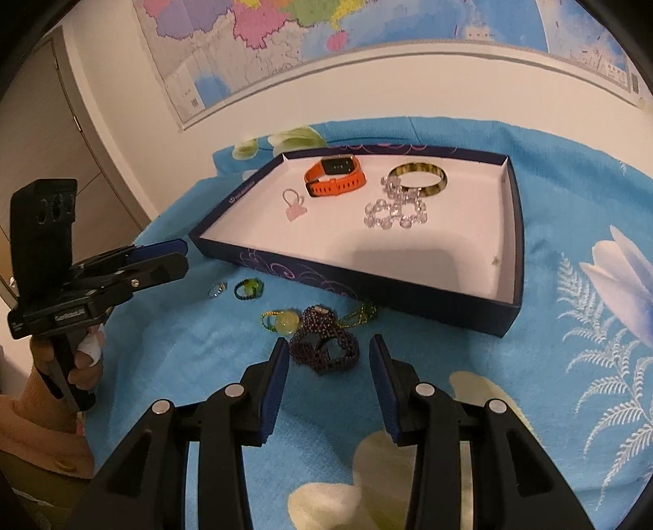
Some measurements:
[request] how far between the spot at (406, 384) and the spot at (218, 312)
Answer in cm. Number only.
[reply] 16.3
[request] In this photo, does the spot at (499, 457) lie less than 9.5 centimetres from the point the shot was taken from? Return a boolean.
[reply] True
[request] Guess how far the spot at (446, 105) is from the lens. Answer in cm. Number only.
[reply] 23.6
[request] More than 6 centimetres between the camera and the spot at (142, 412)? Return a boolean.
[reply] True
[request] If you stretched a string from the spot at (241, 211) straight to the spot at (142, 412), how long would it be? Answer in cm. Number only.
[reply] 24.1
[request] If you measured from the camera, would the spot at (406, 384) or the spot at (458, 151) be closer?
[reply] spot at (406, 384)
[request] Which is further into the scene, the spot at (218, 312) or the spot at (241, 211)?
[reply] spot at (241, 211)
